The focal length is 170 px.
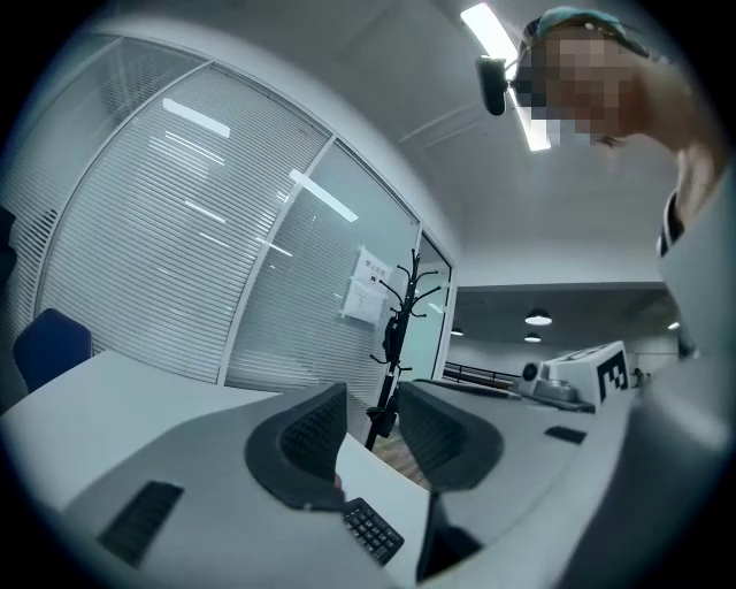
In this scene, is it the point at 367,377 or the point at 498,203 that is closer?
the point at 367,377

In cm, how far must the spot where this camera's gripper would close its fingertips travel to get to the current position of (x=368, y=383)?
119.6

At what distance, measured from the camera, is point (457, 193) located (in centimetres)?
226.0

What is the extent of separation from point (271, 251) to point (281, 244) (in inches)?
2.33

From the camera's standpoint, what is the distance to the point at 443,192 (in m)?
1.950

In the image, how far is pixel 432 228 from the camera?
174.6cm

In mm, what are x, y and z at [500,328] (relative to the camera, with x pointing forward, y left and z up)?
(4271, -3815, -954)

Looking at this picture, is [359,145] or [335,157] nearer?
[335,157]

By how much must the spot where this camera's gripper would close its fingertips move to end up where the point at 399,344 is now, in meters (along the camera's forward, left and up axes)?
(0.825, -0.160, -0.220)

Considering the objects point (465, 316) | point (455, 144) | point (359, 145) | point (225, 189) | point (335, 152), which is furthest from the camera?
point (465, 316)

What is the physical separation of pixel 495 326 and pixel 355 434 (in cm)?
505.0

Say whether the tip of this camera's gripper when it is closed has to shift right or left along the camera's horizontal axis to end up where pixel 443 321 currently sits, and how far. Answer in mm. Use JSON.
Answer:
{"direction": "right", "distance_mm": 874}

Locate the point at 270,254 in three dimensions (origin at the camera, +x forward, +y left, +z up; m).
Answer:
(0.760, 0.478, 0.199)

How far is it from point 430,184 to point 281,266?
1.879 m

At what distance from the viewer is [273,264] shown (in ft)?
2.517

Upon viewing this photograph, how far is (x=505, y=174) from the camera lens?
168.3cm

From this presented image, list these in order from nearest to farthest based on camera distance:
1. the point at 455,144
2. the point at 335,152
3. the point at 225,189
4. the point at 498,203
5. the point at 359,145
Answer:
the point at 225,189, the point at 335,152, the point at 359,145, the point at 455,144, the point at 498,203

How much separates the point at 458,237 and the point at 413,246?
1.180 m

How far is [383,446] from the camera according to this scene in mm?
1384

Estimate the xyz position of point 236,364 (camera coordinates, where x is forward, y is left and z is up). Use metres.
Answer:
(0.644, 0.608, -0.313)

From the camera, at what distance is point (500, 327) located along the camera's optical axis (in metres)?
4.280

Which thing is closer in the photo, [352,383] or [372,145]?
[352,383]

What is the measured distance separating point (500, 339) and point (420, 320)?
4.302m

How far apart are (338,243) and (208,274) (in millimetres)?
695

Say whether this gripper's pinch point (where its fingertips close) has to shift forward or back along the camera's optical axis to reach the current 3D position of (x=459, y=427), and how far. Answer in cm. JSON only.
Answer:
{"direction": "back", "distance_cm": 5.6}

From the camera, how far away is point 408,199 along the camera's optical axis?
1465 millimetres

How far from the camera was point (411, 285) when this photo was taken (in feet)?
3.374
